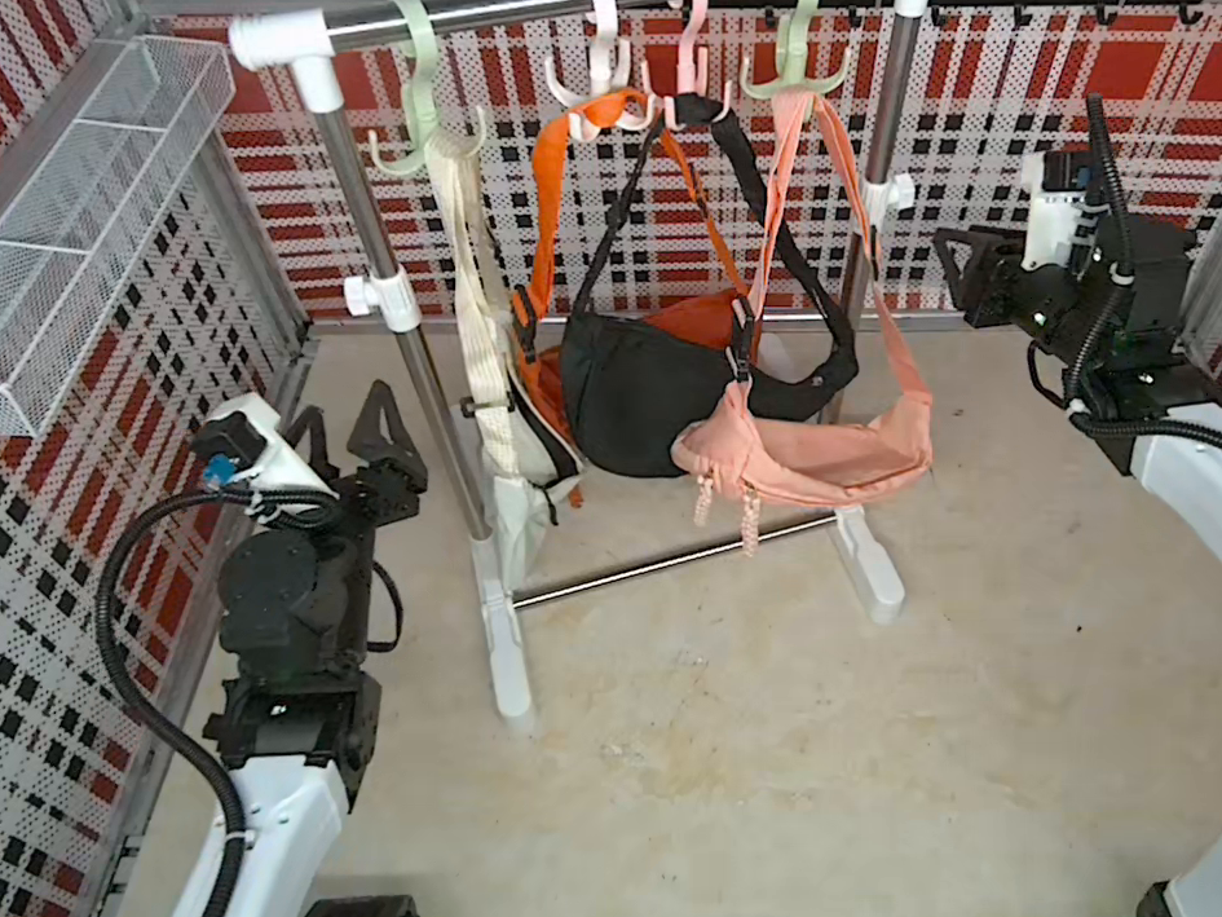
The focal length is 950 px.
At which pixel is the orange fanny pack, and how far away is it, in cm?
(543, 361), 83.4 cm
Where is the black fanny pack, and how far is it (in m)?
(631, 393), 0.834 m
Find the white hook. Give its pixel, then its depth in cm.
(609, 62), 64.6 cm
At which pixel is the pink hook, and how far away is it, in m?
(693, 76), 0.650 m
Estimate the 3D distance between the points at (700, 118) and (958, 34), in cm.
45.3
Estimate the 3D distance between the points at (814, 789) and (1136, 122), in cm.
79.2
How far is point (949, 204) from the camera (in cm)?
116.6
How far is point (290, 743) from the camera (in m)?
0.565
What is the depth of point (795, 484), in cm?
81.0
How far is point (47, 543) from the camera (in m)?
0.820
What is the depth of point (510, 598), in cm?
94.2
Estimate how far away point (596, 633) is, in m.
0.961
